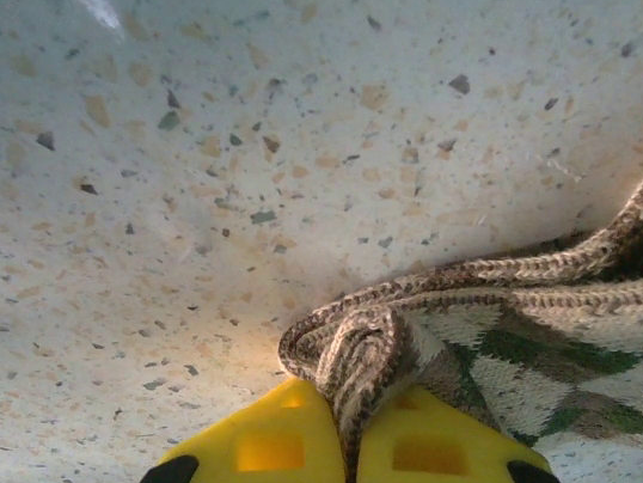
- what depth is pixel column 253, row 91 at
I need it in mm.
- 60mm.
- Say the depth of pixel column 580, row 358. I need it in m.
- 0.085m.
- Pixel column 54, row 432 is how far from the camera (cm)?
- 11.5cm.
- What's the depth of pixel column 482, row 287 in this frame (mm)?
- 79mm.
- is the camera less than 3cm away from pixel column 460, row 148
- Nope.
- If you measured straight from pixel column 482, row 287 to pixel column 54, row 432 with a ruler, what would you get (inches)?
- 4.2in.
